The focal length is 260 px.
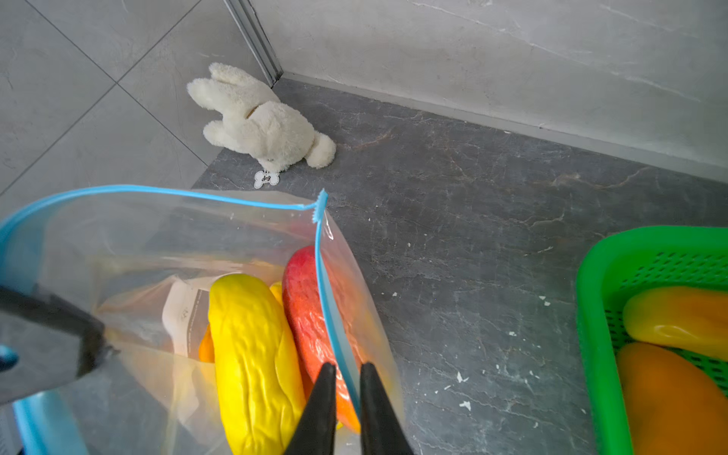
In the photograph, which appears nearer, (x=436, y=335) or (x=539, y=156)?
(x=436, y=335)

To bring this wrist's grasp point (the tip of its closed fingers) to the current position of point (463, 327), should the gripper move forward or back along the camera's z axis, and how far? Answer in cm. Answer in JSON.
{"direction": "forward", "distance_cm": 20.9}

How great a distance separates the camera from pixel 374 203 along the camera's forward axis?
0.405 m

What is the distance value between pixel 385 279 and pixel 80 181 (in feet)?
1.847

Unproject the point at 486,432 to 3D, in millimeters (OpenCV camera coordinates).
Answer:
(140, 196, 262)

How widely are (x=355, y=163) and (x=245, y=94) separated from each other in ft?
0.719

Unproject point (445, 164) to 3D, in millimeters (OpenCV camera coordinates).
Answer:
(149, -92, 398)

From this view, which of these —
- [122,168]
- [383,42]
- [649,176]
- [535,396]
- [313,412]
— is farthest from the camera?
[122,168]

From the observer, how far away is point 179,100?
0.530 m

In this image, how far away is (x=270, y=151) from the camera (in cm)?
40.9

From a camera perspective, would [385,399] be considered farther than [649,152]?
No

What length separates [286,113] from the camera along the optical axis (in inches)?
16.22

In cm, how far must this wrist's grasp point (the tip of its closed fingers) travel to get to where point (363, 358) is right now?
4.1

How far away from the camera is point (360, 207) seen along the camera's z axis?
408mm

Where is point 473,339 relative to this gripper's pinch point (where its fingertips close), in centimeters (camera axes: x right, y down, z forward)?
(14.3, 7.1, 20.1)

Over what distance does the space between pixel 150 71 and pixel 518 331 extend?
0.708m

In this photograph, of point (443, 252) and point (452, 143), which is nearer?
point (443, 252)

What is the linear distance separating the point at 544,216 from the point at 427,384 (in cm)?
24.6

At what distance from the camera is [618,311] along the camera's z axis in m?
0.263

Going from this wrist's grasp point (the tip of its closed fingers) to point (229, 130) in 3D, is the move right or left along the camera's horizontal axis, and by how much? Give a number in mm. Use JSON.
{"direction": "left", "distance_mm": 218}

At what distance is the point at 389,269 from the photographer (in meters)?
0.356

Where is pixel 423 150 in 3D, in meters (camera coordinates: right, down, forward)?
(0.120, -0.119, 0.419)

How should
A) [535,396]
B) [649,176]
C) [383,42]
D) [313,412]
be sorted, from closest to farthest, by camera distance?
[313,412] < [535,396] < [649,176] < [383,42]

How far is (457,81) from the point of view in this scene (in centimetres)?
41.0

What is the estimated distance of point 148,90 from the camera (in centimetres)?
48.4

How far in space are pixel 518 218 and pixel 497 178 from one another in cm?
6.4

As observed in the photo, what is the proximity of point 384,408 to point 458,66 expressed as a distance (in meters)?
0.452
